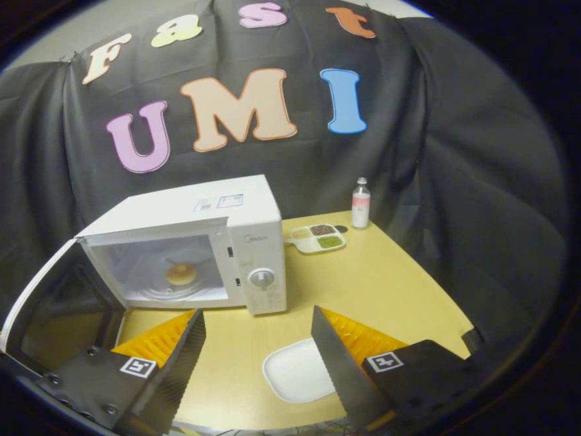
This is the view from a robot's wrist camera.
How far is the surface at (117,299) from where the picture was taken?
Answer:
32.7 centimetres
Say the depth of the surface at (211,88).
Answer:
55.6 centimetres
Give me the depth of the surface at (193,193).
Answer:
44.5 centimetres
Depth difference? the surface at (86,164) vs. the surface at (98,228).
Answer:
25.5 centimetres
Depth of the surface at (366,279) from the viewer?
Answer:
47.9 centimetres
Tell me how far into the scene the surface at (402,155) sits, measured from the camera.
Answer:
77.4 centimetres
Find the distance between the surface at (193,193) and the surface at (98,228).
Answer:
23.9 centimetres
